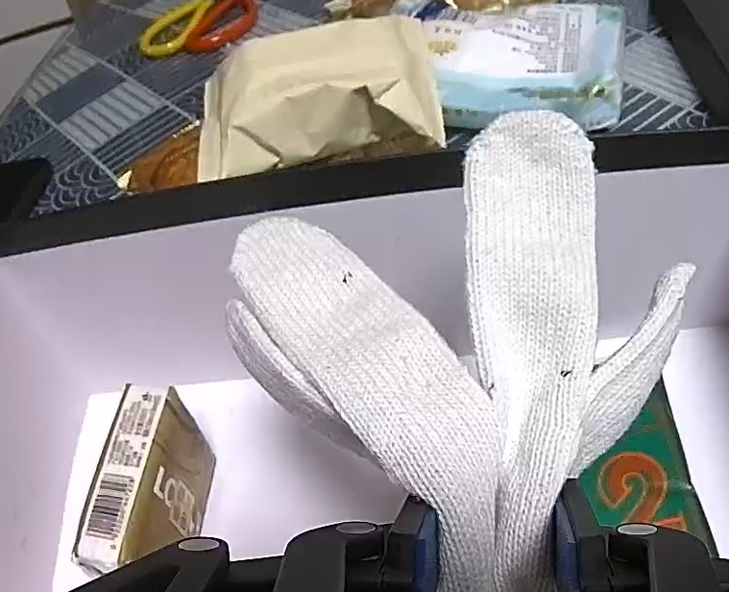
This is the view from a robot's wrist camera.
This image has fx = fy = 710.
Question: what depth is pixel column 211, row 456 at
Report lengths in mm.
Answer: 289 millimeters

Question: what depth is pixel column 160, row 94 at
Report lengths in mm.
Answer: 535 millimeters

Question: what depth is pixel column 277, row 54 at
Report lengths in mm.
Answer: 367 millimeters

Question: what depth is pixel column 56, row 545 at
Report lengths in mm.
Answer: 285 millimeters

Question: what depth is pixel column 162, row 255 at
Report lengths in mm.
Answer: 266 millimeters

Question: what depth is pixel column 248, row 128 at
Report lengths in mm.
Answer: 347 millimeters

